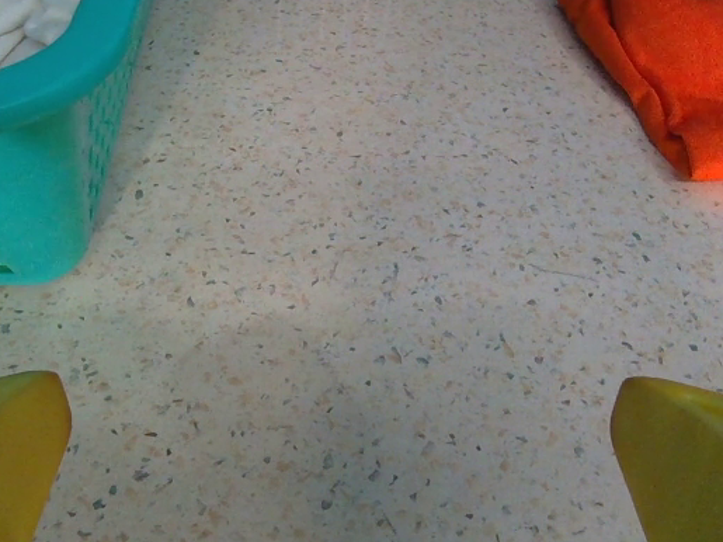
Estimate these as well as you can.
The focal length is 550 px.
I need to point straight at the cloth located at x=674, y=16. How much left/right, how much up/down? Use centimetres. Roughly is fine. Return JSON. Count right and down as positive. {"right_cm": 18, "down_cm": -3}
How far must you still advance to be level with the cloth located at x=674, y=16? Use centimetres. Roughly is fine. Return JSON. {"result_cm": 24}
